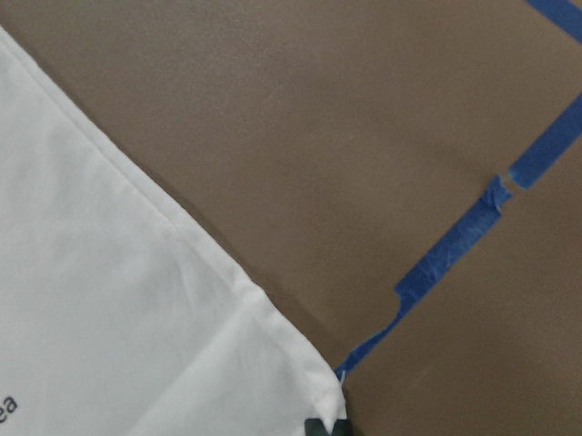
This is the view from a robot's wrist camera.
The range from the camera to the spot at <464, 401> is 0.151 meters.
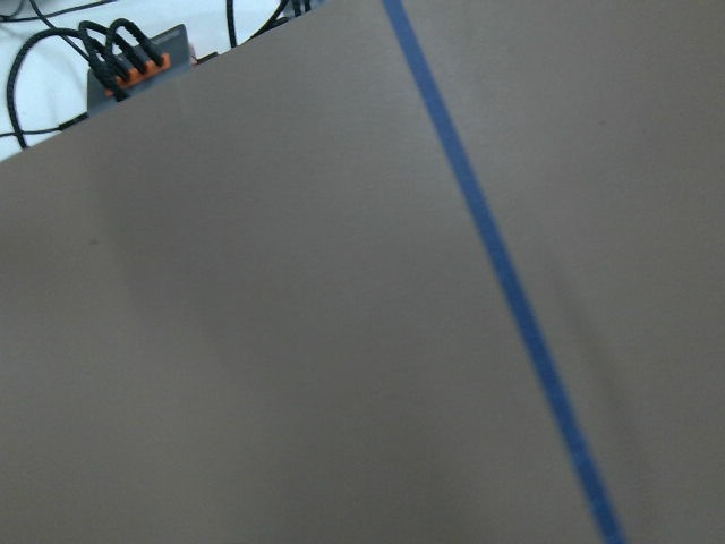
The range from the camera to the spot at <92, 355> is 0.307 meters.
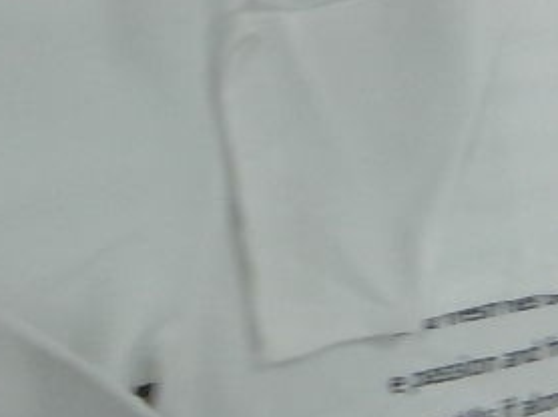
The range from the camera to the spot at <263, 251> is 0.340 meters.
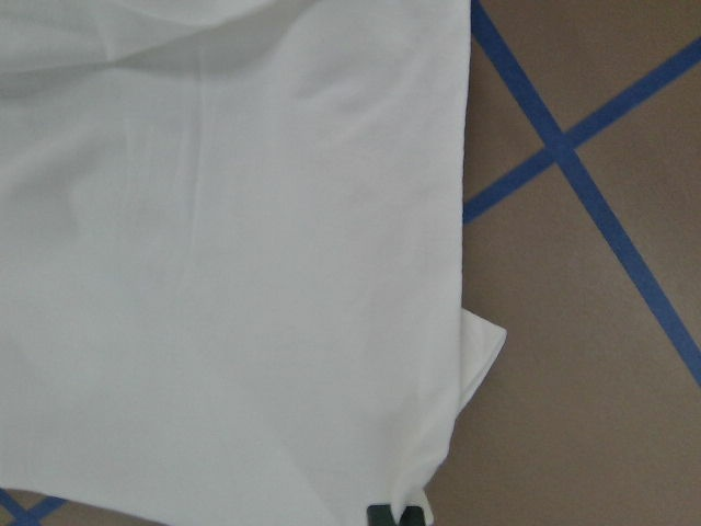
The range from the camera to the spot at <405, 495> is 0.159 meters.
